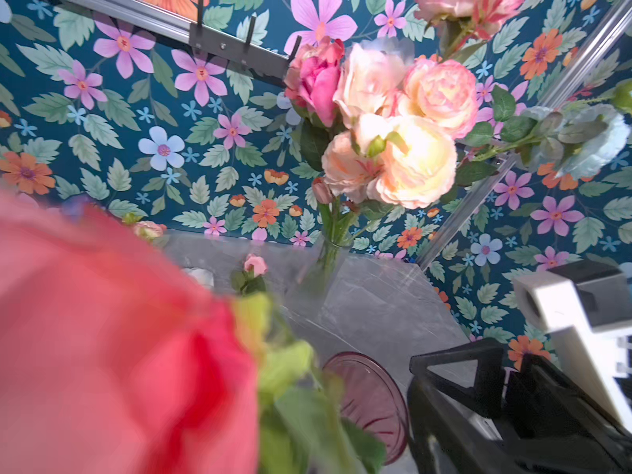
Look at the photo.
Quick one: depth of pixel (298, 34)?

approximately 474 millimetres

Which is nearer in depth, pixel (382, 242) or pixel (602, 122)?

pixel (602, 122)

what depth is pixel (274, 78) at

approximately 505 millimetres

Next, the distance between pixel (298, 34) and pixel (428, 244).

approximately 730 millimetres

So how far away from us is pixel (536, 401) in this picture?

approximately 193 millimetres

